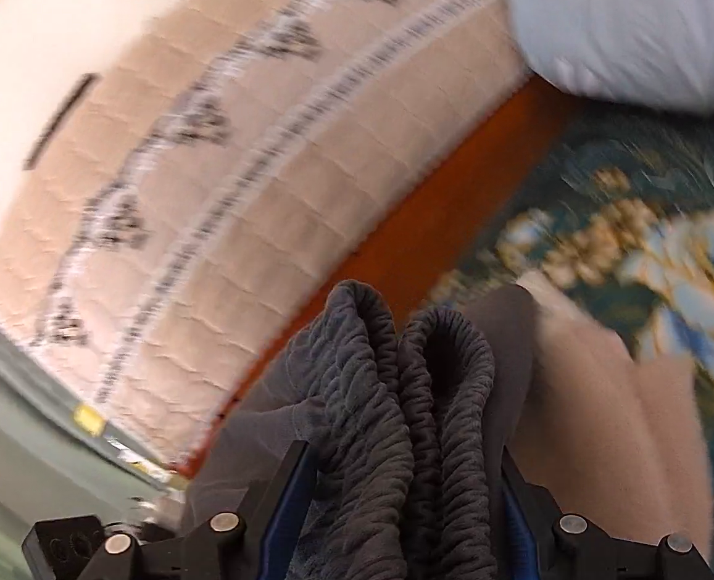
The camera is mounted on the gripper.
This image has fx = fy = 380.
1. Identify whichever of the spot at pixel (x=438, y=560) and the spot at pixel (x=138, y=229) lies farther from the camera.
The spot at pixel (x=138, y=229)
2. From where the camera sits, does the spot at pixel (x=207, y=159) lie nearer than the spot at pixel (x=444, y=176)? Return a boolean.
True
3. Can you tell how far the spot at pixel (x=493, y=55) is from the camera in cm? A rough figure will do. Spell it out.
Fifty centimetres
